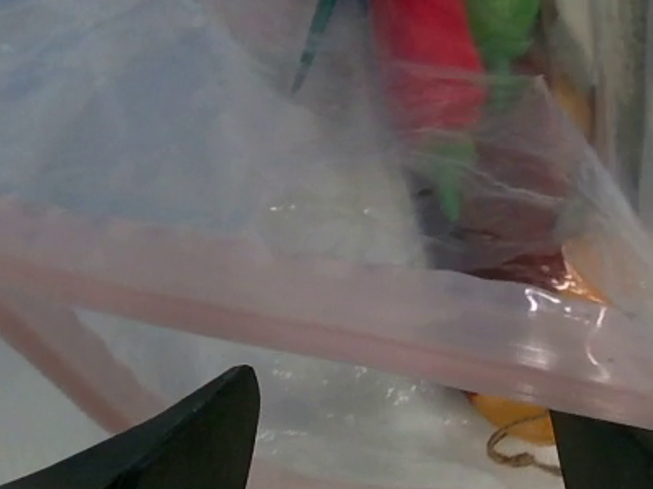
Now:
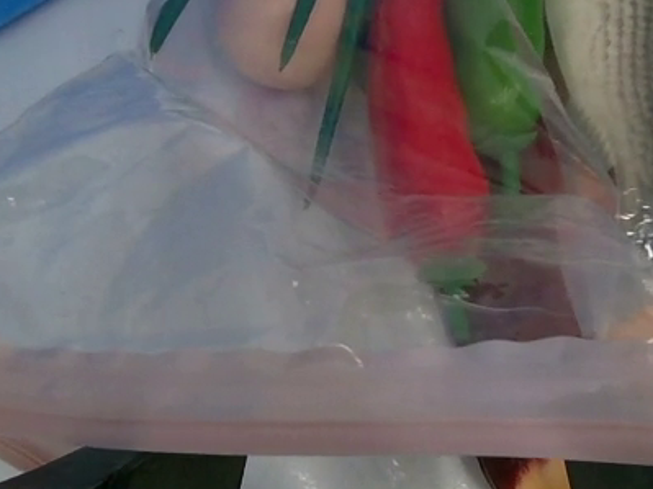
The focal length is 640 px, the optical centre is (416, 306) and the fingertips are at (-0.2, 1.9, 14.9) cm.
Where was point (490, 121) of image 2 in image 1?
[491, 23]
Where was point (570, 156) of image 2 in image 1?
[557, 70]
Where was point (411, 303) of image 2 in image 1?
[390, 207]
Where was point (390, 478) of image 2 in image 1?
[354, 370]
